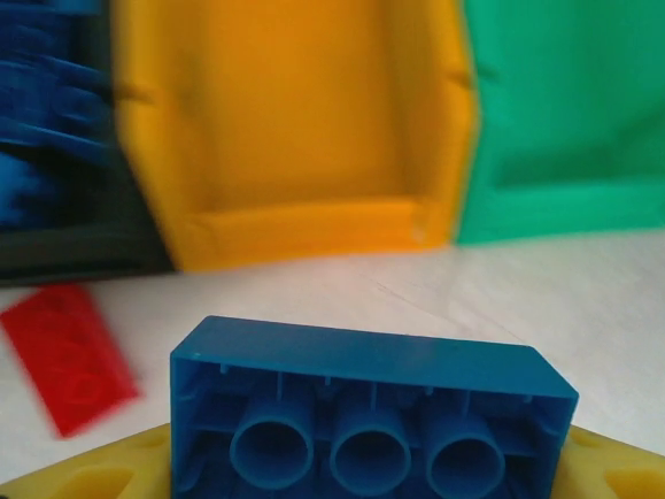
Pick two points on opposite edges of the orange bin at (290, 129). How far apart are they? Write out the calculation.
True span ≈ 12.6 cm
Edges: (120, 134), (474, 134)
Span in the image = 474 − 120 = 354 px
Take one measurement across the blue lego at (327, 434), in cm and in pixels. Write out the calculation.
True span ≈ 6.4 cm
Edges: (173, 422), (558, 453)
Span in the image = √((558 − 173)² + (453 − 422)²) = 386 px
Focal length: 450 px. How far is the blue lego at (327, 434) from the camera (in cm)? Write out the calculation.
Depth = focal length × true span / span in the image = 450 × 6.4 / 386 = 7.5 cm
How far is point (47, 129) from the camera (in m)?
0.187
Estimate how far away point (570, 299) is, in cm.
24.5
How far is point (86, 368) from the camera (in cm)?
19.5
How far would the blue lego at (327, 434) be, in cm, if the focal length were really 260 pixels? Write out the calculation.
Depth = focal length × true span / span in the image = 260 × 6.4 / 386 = 4.3 cm
